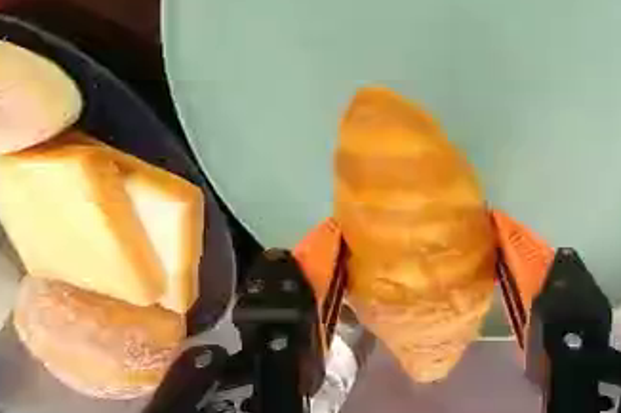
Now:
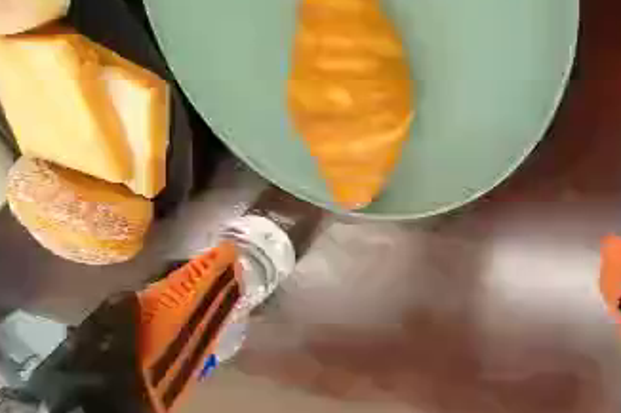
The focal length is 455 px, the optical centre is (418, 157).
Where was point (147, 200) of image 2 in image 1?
[179, 317]
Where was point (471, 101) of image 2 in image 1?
[601, 213]
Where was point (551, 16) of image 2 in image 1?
out of view
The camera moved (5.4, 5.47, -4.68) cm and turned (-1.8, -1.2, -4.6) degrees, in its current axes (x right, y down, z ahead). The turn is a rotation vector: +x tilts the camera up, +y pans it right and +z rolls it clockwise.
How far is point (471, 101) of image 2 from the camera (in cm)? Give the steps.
In image 1: (601, 213)
Lens distortion: small
Corrected for the turn = (601, 213) rotated by (1.8, 1.2, 4.6) degrees = (607, 214)
Disparity in x = 607 - 471 = 136 px
Pixels from centre = 607 - 418 = 189 px
Depth = (focal length × move right - pixels from centre × move ahead) / disparity = (455 × 5.4 - 189 × (-4.68)) / 136 = (2457 - (-884.52)) / 136 = 3341.52 / 136 = 24.6 cm
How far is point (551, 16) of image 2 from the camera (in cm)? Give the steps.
In image 1: out of view, so can't triangulate
Estimated depth ≈ 20.6 cm
